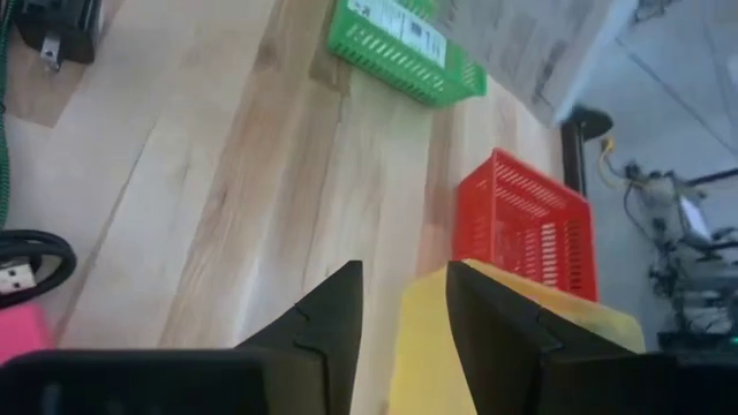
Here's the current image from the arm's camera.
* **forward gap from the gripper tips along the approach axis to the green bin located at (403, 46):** 233 millimetres
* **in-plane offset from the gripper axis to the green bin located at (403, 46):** right: 15 millimetres, up: 73 millimetres
